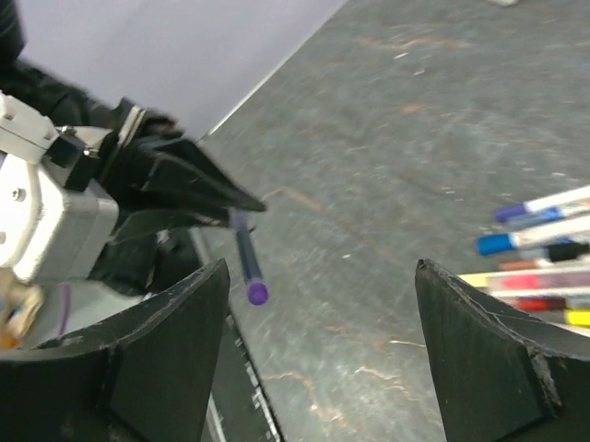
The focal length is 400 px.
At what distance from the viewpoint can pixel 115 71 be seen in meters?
0.656

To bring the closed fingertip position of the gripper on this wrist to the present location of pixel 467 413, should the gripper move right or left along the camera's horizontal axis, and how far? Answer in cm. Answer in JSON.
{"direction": "right", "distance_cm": 3.1}

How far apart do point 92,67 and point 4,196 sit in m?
0.563

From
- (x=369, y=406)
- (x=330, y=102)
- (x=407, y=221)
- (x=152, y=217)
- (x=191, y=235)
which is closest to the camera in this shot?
(x=152, y=217)

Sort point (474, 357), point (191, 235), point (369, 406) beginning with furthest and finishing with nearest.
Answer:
point (191, 235), point (369, 406), point (474, 357)

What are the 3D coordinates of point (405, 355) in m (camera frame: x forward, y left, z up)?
(0.367, -0.104, -0.127)

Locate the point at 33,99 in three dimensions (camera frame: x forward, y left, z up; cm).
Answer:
(22.2, 13.8, 6.5)

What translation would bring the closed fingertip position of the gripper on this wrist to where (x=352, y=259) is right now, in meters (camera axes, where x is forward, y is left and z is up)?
(0.293, -0.055, -0.026)

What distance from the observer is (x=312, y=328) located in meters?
0.435

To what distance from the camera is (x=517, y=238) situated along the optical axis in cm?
33.9

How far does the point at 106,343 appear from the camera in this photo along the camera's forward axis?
0.076m

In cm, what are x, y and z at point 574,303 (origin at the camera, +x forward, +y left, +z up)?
(29.8, -22.3, -6.6)

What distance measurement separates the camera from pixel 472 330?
0.292 feet

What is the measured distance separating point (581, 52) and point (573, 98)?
58mm

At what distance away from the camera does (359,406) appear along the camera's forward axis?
37.2 centimetres

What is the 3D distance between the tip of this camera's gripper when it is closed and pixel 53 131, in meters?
0.123

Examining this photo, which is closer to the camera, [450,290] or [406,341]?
[450,290]

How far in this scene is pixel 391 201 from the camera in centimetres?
44.4

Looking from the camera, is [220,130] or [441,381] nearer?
[441,381]

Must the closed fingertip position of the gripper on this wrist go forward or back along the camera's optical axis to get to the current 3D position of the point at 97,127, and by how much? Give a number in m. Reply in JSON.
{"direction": "forward", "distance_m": 0.081}

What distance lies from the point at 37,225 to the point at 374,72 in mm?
485

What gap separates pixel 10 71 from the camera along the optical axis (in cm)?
21.1

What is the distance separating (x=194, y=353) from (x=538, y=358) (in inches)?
3.36

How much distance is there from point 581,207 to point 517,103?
0.141 m

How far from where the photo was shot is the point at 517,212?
35.3 centimetres

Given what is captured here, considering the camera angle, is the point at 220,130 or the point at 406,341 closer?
the point at 406,341

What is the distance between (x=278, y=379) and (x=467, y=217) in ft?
0.863
